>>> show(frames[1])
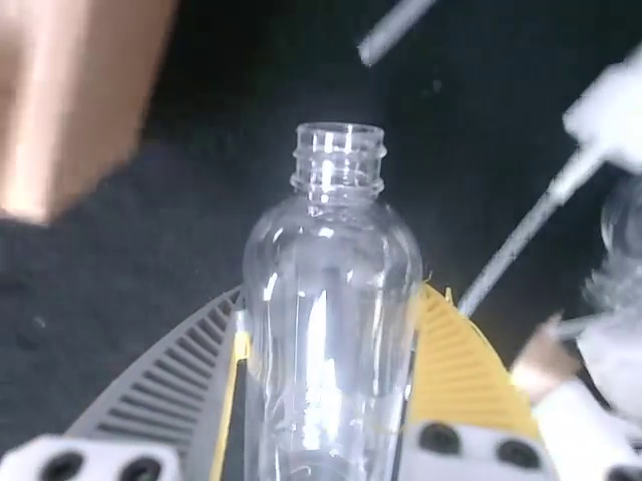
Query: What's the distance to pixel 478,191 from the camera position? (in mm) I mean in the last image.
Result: Looking through the camera, pixel 478,191 is about 147 mm away.
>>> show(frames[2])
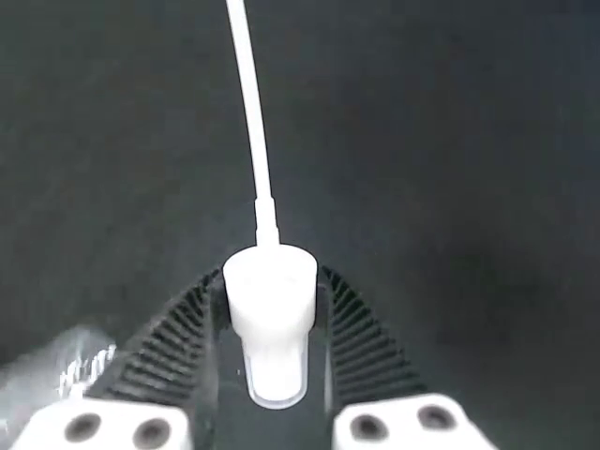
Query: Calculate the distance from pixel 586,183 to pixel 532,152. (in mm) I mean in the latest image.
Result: Taking depth into account, pixel 586,183 and pixel 532,152 are 27 mm apart.
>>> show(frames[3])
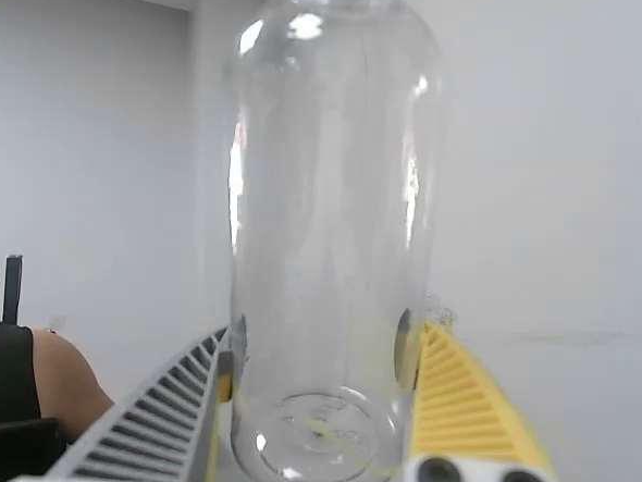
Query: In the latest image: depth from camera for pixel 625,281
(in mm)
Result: Pixel 625,281 appears at a camera distance of 667 mm.
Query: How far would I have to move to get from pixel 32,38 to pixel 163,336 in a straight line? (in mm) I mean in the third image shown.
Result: The estimated distance from pixel 163,336 to pixel 32,38 is 1292 mm.
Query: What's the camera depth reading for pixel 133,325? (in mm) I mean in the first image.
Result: Pixel 133,325 lies at roughly 169 mm from the camera.
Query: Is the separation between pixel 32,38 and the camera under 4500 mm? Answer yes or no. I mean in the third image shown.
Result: Yes.
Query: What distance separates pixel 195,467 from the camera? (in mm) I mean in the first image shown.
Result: Looking through the camera, pixel 195,467 is about 78 mm away.
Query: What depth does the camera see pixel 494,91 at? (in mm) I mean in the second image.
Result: Pixel 494,91 appears at a camera distance of 189 mm.
